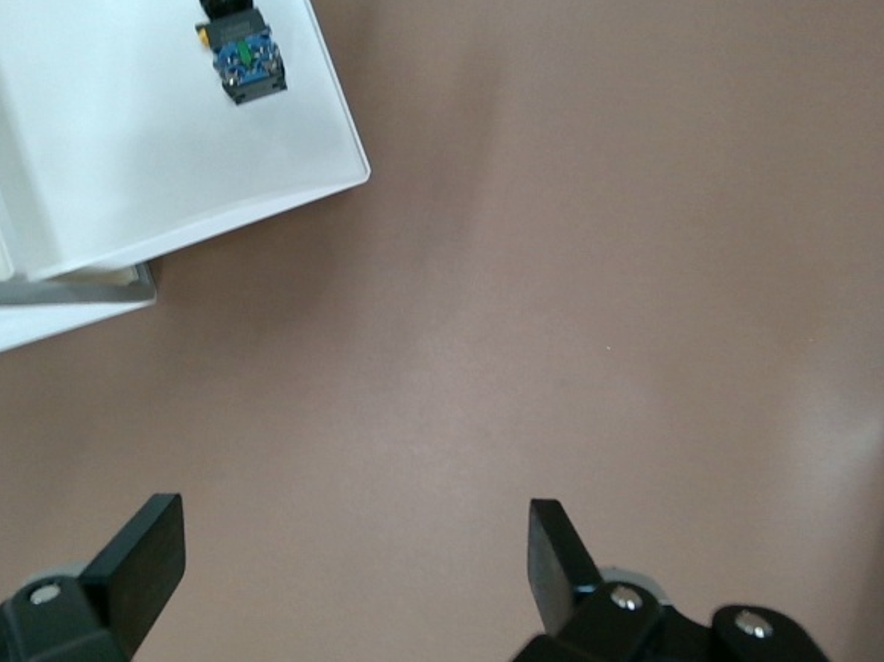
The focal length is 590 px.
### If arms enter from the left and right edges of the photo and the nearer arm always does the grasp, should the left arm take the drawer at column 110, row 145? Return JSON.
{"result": "yes"}

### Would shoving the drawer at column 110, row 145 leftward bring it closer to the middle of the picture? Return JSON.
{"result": "no"}

